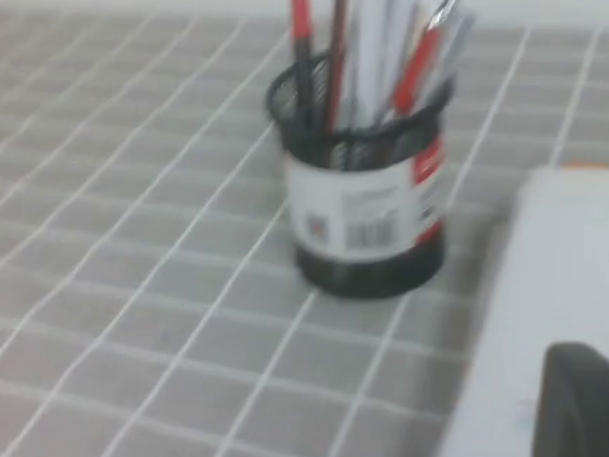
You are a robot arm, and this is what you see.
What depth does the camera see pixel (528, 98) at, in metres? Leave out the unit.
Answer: 0.602
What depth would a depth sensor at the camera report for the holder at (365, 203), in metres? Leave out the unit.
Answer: 0.418
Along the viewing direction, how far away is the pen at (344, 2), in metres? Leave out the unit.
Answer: 0.415
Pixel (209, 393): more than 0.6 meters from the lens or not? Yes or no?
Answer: no
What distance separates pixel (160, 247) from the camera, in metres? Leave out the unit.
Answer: 0.497
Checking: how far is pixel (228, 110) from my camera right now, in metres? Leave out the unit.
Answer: 0.629
